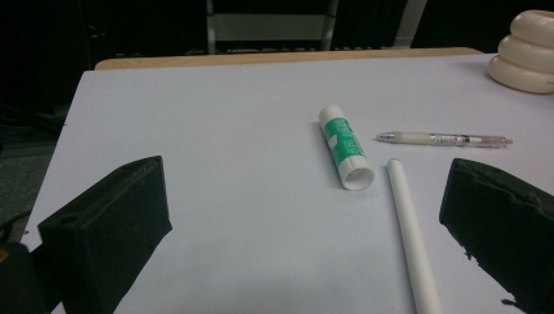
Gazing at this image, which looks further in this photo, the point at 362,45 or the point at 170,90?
the point at 362,45

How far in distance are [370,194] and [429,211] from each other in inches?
1.78

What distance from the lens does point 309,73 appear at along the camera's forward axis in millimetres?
408

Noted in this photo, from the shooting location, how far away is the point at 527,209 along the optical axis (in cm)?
6.4

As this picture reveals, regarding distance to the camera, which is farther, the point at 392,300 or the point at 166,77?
the point at 166,77

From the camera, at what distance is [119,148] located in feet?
0.780

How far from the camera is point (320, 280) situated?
16.5 centimetres

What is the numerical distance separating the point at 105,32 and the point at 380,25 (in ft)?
6.956

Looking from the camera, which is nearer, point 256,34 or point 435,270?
point 435,270

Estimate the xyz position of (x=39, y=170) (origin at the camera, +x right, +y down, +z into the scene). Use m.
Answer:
(-0.949, 0.055, 1.129)

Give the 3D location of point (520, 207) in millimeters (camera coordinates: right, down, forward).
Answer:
(57, 12, 66)

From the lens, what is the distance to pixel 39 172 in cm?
112.1

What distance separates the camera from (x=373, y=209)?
8.32 inches

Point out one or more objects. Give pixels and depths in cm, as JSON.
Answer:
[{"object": "white stick", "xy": [412, 238], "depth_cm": 18.4}]

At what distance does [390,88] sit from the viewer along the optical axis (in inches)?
15.44

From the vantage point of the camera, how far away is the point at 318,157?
0.255 m

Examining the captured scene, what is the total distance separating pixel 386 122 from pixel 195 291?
259 millimetres

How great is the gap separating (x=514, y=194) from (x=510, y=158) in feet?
0.926
